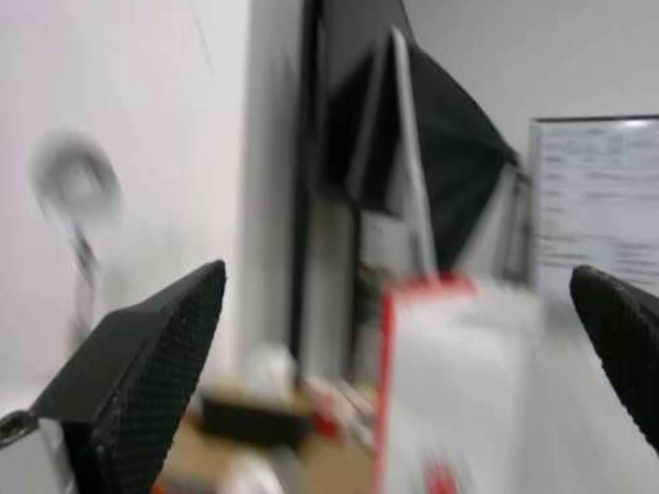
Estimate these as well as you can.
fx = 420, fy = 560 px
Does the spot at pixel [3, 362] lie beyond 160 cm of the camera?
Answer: no
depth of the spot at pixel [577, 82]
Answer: 245.9 cm
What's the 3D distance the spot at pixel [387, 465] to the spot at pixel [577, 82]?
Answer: 275.1 cm
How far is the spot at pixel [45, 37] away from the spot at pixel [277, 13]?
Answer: 60.3 cm
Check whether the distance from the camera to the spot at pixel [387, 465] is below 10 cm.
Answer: no
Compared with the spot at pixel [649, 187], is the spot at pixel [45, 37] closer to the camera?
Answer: yes
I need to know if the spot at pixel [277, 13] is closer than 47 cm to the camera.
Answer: no
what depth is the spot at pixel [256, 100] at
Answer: 96.6 cm
